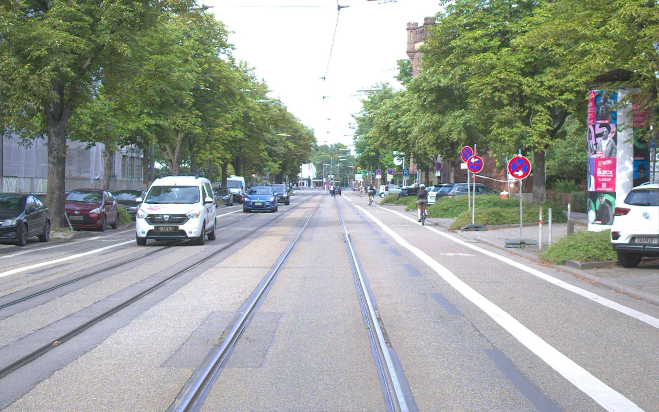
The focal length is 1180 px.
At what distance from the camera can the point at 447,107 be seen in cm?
7271

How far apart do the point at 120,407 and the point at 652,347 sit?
577cm

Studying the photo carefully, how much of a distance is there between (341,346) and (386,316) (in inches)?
123

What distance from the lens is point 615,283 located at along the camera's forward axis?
61.8 feet

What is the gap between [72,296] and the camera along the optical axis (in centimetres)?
1590

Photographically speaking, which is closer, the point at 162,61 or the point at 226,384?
the point at 226,384

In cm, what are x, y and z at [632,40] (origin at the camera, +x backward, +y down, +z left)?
(-2603, -354, -675)

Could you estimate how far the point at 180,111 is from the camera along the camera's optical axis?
57.0 m

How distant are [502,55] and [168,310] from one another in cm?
2994

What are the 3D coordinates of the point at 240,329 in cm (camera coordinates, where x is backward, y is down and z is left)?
(-1243, 134, 92)

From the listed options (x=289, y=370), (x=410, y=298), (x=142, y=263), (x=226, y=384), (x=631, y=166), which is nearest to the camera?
(x=226, y=384)

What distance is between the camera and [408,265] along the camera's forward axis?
2275 centimetres

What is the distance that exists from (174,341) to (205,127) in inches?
2298

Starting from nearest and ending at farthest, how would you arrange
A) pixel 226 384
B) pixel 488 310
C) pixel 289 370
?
pixel 226 384 → pixel 289 370 → pixel 488 310

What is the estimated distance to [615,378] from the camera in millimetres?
9639

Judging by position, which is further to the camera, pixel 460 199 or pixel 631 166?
pixel 460 199

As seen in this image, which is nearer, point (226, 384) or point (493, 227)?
point (226, 384)

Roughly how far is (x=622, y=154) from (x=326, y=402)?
2228 centimetres

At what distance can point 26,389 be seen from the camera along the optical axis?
8.62 meters

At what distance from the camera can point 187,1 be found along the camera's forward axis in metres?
34.2

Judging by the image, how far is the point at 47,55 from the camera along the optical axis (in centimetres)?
3284

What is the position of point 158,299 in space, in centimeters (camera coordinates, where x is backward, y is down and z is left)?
(-1549, 128, 222)

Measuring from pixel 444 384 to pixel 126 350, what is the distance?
3.19m
